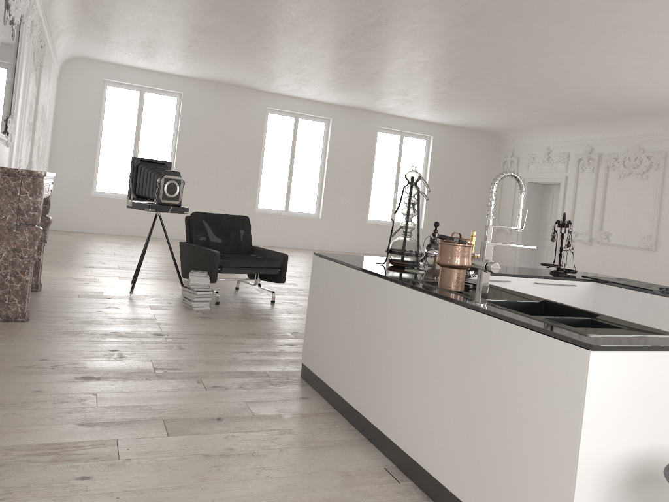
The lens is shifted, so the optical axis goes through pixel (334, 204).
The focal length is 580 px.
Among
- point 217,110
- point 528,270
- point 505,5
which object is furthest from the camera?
point 217,110

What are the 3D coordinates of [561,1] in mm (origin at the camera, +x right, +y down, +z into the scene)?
(2590, -2316, 6589)

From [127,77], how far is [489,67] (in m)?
8.05

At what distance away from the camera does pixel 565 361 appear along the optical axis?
1.92 m

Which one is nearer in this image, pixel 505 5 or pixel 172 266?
pixel 505 5

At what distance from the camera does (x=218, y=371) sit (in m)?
3.99

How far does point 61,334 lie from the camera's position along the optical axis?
14.7ft

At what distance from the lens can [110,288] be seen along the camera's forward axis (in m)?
6.58

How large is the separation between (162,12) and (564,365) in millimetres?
8308

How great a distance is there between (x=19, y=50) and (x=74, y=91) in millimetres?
7163

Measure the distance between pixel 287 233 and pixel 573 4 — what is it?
31.3 feet

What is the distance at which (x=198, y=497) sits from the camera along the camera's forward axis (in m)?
2.34

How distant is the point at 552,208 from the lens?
15701 mm

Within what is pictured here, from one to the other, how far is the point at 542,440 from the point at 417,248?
1.75 m

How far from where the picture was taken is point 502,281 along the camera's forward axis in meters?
3.99

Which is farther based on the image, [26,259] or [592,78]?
[592,78]

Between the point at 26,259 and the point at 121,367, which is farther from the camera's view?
the point at 26,259

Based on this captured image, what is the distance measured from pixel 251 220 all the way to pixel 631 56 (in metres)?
9.13

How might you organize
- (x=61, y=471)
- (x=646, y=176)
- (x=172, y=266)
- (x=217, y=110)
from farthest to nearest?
1. (x=217, y=110)
2. (x=646, y=176)
3. (x=172, y=266)
4. (x=61, y=471)

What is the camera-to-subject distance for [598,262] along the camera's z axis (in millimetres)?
13434

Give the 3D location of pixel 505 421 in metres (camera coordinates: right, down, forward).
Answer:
(0.64, 0.81, 2.15)

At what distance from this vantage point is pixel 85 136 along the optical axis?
12.8 metres

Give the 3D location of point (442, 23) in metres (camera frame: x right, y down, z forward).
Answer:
(1.46, -2.44, 7.80)
